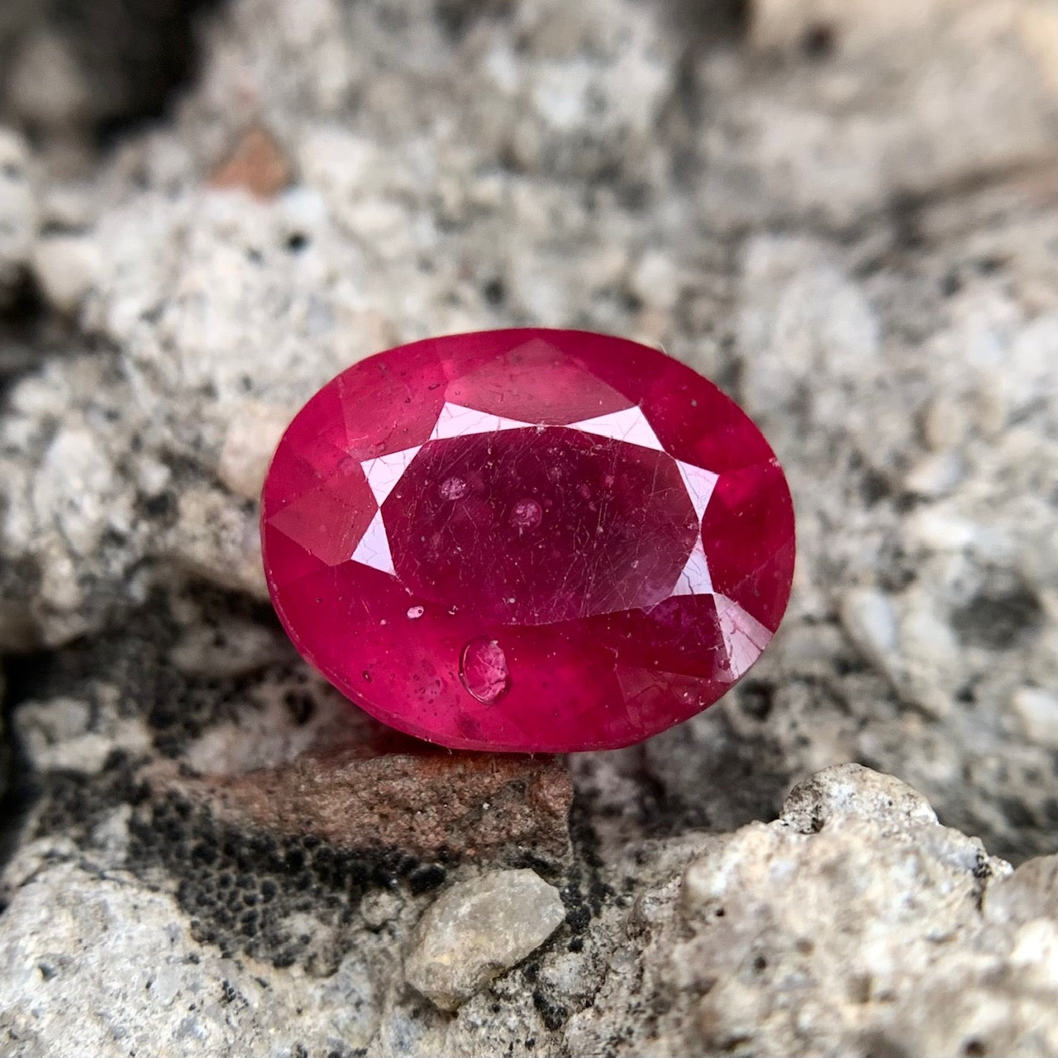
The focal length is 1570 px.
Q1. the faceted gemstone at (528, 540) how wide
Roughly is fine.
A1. around 9 mm

